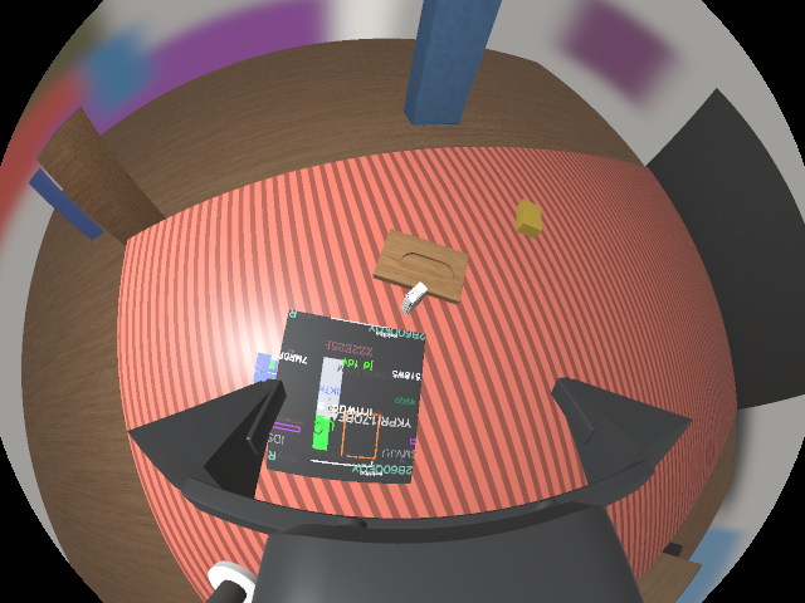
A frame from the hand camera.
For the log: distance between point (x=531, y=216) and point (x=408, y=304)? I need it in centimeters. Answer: 27.3
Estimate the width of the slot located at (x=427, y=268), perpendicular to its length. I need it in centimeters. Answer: 3.6
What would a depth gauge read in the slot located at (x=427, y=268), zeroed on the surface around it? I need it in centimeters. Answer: 0.5
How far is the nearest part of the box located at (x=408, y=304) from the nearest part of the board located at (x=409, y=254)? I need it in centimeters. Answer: 0.8
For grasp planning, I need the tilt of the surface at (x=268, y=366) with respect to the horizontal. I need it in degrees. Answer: 0
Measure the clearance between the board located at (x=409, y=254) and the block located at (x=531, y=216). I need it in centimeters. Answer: 11.9
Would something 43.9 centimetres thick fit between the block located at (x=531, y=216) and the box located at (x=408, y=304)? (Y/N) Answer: N
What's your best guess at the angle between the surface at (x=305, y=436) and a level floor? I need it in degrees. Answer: 9
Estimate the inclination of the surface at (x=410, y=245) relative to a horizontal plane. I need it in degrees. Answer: 0
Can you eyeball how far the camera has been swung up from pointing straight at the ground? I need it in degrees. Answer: 20
